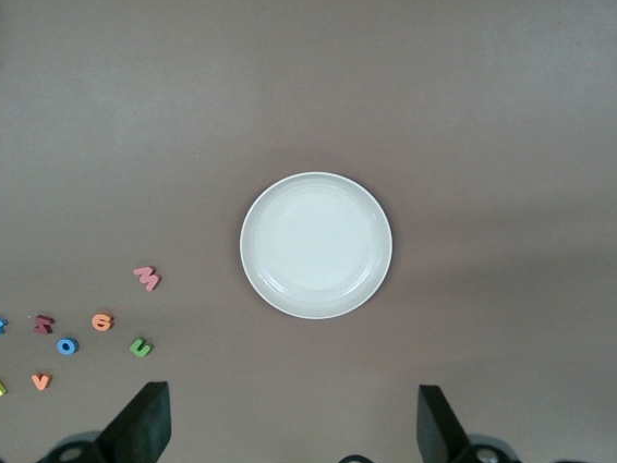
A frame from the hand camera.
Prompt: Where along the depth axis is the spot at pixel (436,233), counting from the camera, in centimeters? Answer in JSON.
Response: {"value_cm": 56.6}

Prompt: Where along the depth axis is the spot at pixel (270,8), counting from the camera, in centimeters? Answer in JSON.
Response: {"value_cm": 51.7}

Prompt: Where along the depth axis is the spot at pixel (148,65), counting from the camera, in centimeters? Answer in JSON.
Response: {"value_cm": 53.7}

